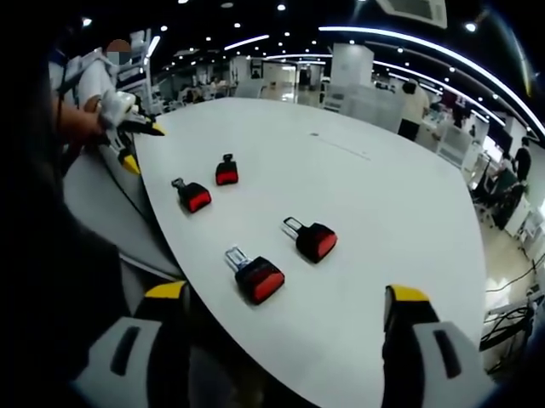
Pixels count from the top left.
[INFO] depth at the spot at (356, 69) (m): 3.180
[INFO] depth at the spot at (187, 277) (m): 0.220
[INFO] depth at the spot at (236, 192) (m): 0.366
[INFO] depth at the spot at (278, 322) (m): 0.183
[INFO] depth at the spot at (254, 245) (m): 0.269
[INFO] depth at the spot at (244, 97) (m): 1.565
